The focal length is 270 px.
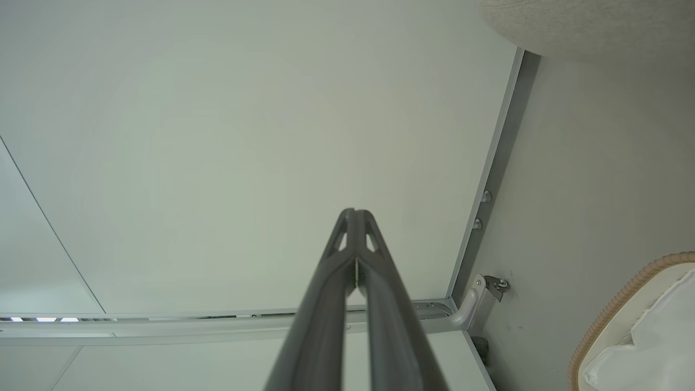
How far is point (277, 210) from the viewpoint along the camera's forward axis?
71.9 centimetres

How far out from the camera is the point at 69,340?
0.755m

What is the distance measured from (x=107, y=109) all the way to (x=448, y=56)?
74.7cm

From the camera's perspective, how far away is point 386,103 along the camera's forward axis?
24.08 inches

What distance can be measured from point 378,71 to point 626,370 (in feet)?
2.094

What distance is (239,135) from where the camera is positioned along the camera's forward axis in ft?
2.025

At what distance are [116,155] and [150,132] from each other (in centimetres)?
10.6

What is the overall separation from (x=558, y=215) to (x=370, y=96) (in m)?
0.484

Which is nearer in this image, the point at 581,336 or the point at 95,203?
the point at 581,336

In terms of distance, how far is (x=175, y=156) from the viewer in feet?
2.044

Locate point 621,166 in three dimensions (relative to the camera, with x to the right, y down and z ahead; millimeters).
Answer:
(466, -48, 434)

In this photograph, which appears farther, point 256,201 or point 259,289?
point 259,289

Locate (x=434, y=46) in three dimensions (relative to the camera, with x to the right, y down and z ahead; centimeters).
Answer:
(18.7, -31.5, 56.1)

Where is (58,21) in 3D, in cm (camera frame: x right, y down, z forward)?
(-56.0, -33.8, 47.8)

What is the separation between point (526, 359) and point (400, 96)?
719 mm

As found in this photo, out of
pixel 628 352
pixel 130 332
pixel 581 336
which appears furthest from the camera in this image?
pixel 130 332

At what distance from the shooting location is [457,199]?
0.751m

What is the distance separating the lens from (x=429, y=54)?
1.862 ft

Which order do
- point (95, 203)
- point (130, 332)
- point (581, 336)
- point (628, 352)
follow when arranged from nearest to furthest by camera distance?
1. point (628, 352)
2. point (581, 336)
3. point (95, 203)
4. point (130, 332)

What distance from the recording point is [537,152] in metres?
0.624

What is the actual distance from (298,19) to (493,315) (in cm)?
93.0

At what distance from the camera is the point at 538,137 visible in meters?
0.620

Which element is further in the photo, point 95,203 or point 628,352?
point 95,203
